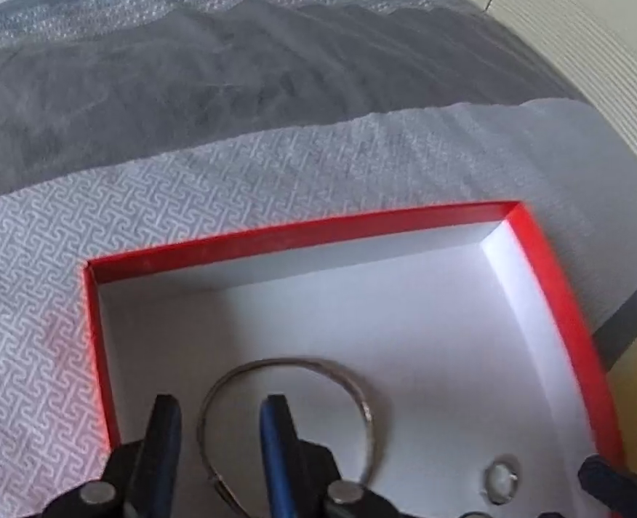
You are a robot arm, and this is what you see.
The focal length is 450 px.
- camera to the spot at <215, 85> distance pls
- 24.5 centimeters
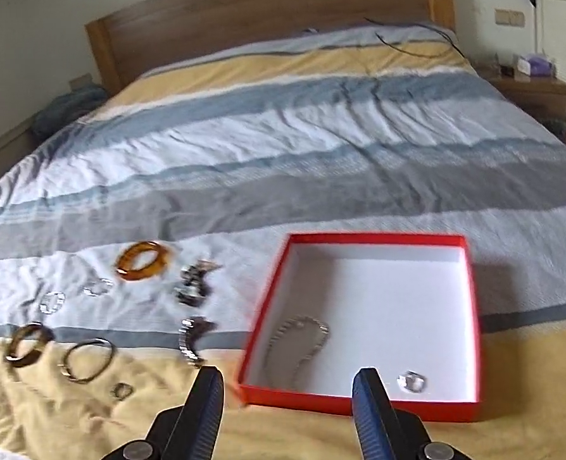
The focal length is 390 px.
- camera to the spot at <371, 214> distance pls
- 52.1 centimeters
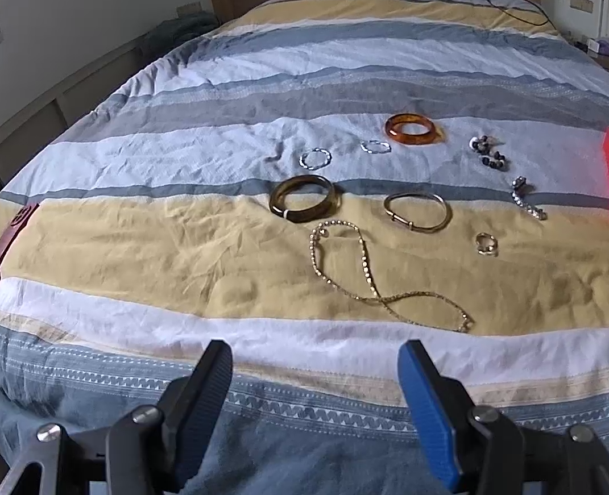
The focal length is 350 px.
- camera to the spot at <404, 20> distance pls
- 110.7 centimeters
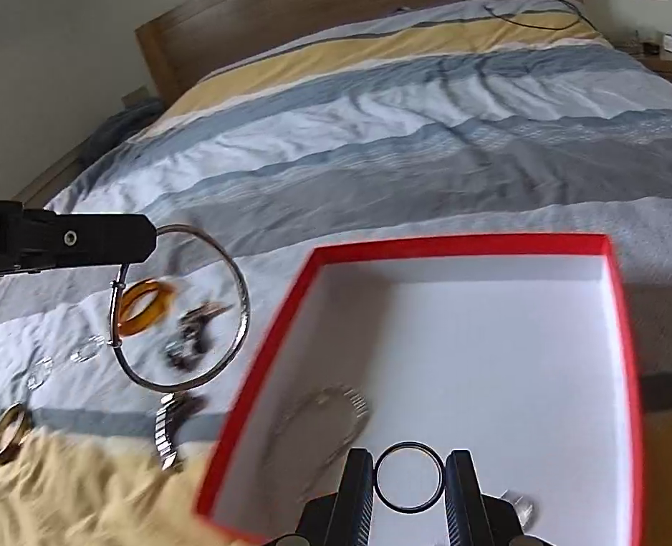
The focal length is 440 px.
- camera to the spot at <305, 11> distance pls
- 156.7 centimeters
